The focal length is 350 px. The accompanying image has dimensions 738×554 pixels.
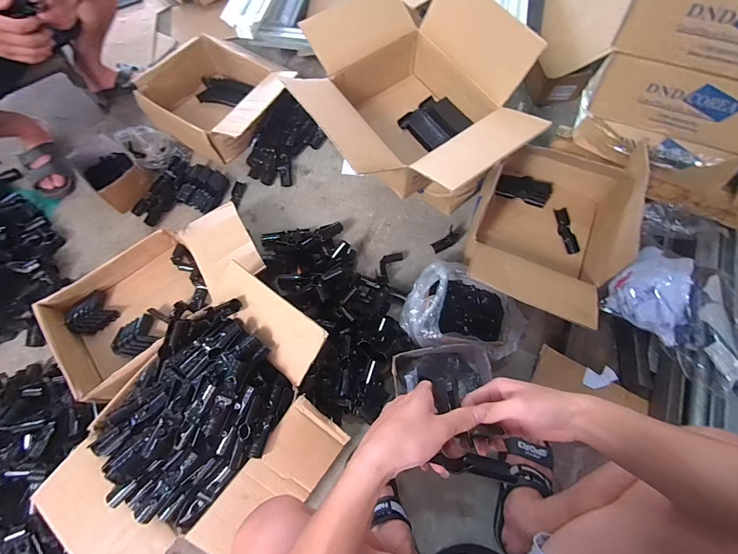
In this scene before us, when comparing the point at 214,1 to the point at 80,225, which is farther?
the point at 214,1

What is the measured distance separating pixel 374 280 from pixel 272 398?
0.369 m

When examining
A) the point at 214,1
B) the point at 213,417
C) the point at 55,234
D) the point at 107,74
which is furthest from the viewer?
the point at 214,1

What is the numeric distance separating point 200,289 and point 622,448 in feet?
2.830

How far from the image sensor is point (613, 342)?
0.826 metres

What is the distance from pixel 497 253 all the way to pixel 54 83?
5.251 feet

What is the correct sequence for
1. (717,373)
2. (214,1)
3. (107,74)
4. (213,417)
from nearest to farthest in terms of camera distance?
(213,417) < (717,373) < (107,74) < (214,1)

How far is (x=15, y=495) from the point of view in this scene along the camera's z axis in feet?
2.181

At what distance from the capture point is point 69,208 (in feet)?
3.377

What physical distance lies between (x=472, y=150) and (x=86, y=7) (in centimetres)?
109.8

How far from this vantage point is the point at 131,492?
59.0 cm

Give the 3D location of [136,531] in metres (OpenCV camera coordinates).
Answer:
(-0.411, 0.448, 0.610)

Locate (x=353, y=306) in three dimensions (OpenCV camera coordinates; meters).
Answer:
(-0.038, 0.071, 0.842)

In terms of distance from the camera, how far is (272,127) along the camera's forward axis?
1.025 m

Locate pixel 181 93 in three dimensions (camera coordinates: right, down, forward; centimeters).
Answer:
(-60.9, -59.6, 112.4)

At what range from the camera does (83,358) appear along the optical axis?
0.789 meters

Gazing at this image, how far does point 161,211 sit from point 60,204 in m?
0.328

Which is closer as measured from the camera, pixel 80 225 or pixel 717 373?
pixel 717 373

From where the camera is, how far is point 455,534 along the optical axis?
70.3 centimetres

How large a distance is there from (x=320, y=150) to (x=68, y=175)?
2.534 ft

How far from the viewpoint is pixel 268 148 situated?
3.370 feet

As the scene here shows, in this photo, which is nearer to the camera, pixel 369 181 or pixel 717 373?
pixel 717 373

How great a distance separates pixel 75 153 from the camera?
1.030 metres
